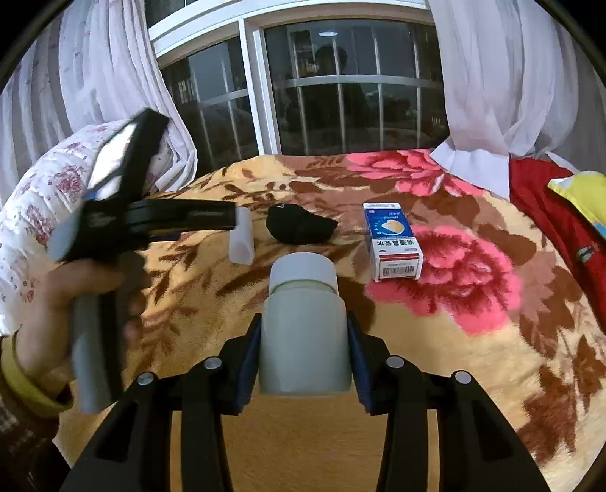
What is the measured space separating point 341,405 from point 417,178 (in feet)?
1.349

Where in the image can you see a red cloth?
[549, 212]

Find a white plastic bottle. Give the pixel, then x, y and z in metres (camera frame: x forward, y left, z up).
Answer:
(303,322), at (0.096, 0.001, -0.025)

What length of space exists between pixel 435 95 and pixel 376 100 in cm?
17.3

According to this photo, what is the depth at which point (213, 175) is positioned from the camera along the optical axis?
535 millimetres

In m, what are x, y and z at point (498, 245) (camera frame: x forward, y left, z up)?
(0.245, -0.273, 0.025)

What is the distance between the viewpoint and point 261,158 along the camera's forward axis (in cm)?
49.8

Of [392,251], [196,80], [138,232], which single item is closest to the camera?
[138,232]

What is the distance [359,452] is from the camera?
0.359 feet

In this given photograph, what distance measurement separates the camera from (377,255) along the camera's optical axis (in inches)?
8.68

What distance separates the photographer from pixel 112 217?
0.093 m

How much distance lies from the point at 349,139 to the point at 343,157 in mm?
135

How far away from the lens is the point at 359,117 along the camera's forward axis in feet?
1.764

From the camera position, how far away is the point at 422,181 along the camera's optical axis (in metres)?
0.383

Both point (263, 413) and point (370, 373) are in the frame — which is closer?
point (370, 373)

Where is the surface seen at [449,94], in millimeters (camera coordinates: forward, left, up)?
(293, -275, 322)

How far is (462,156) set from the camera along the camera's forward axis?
379 mm

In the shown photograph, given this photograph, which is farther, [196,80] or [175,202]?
[196,80]

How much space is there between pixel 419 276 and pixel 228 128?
2.248 ft
